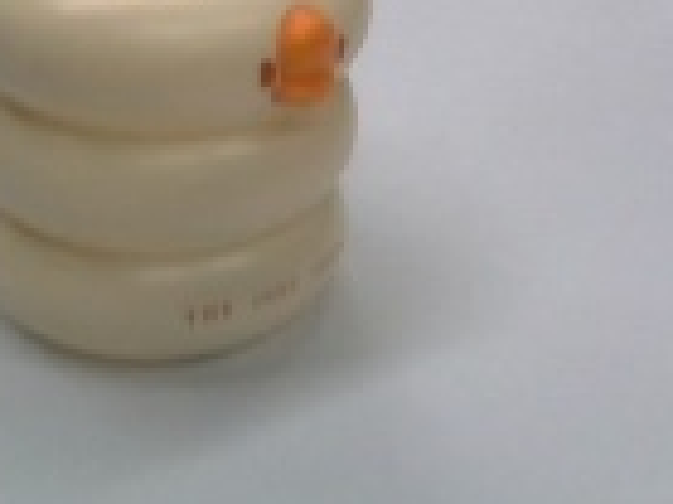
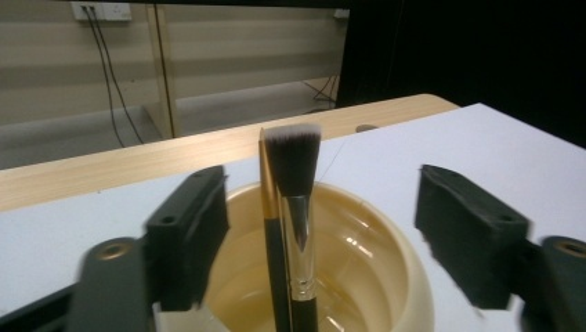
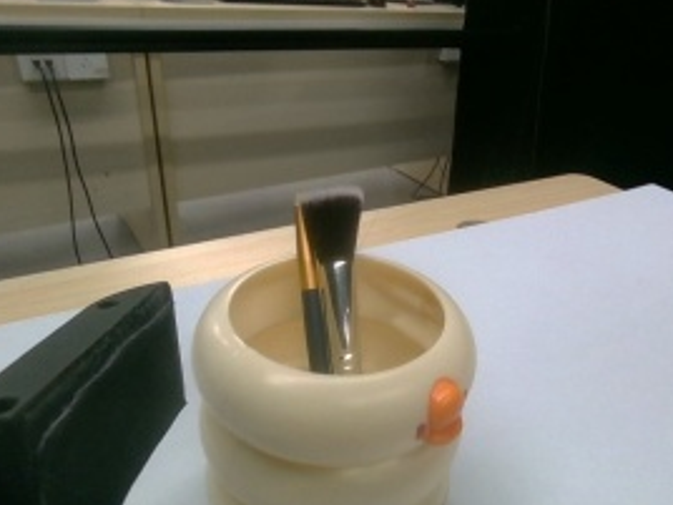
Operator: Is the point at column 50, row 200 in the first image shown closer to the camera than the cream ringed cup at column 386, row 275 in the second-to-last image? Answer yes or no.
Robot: no
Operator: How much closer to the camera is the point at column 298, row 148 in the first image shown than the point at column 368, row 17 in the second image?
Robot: 982 mm
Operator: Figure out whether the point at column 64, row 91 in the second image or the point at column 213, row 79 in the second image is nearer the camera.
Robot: the point at column 64, row 91 in the second image
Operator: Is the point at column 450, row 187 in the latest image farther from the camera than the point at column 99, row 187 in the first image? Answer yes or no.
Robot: yes
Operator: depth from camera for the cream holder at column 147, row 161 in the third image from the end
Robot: 231 mm
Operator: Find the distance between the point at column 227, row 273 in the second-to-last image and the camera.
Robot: 149 mm
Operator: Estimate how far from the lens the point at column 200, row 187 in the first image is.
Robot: 234 mm
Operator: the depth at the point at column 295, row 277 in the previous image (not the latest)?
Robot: 128 mm
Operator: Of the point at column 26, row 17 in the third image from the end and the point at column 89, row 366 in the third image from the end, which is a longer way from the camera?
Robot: the point at column 89, row 366 in the third image from the end
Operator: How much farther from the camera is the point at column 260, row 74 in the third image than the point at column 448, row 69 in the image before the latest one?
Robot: 370 mm
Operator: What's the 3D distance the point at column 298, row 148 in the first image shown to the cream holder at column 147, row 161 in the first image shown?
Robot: 35 mm
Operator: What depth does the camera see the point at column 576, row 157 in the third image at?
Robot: 1371 mm
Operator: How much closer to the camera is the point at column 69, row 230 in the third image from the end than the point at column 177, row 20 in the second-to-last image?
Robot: 968 mm
